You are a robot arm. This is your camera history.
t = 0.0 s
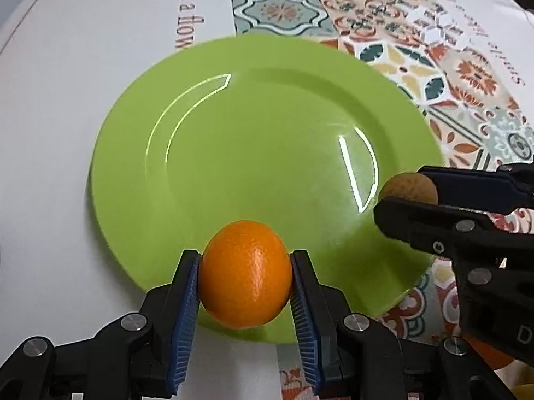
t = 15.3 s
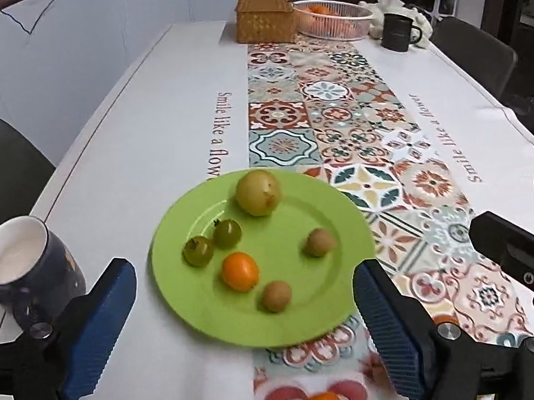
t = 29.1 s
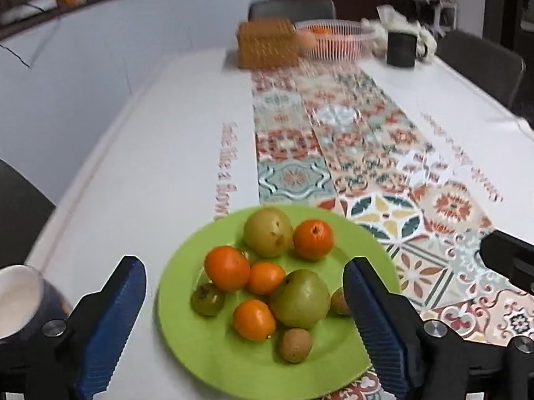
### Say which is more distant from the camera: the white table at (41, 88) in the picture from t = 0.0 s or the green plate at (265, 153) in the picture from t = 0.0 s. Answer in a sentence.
My answer is the white table.

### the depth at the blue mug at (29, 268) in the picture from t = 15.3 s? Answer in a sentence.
It's 235 mm away.

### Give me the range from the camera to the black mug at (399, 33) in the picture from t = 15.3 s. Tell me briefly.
Estimated at 799 mm.

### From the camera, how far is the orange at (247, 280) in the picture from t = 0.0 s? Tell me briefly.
Roughly 100 mm from the viewpoint.

